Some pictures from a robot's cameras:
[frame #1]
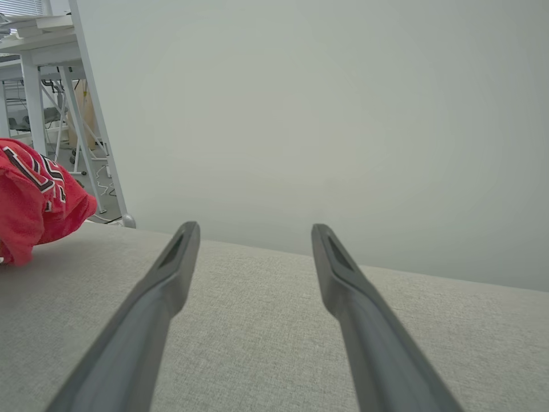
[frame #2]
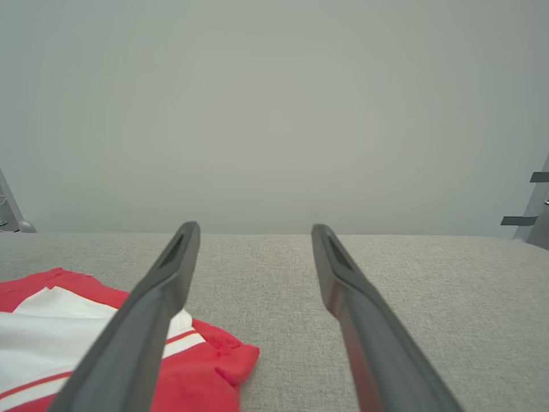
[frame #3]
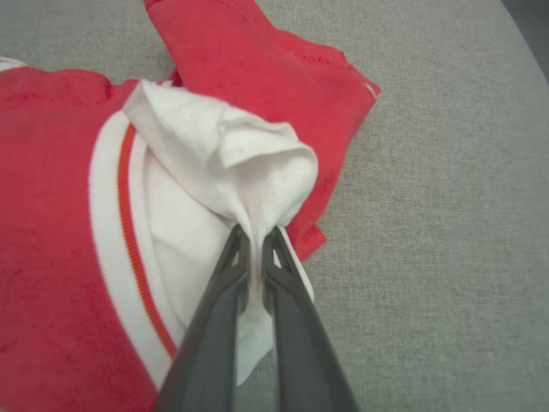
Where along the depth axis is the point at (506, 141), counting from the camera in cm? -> Close to 19.5 cm.
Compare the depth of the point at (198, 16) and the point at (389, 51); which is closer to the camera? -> I'd say the point at (198, 16).
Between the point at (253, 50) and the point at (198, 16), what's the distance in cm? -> About 3.6 cm, straight-line.
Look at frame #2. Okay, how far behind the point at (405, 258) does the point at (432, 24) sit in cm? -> About 9.3 cm.
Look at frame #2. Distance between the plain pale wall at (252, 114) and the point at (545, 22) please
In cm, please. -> My estimate is 47.2 cm.
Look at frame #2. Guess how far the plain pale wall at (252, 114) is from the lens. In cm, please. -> 51.8 cm from the camera.
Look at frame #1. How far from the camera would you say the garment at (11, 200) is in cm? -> The garment at (11, 200) sits about 26.6 cm away.
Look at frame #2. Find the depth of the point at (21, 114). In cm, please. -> Looks like 54.5 cm.
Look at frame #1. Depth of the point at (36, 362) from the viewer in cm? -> 21.6 cm, roughly.
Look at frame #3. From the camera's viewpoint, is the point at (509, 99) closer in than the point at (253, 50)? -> nope
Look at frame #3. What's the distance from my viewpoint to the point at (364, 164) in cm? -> The point at (364, 164) sits about 16.9 cm away.
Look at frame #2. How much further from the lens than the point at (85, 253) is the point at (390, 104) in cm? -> That's about 15.6 cm.
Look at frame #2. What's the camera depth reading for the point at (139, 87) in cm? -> It's about 50.5 cm away.
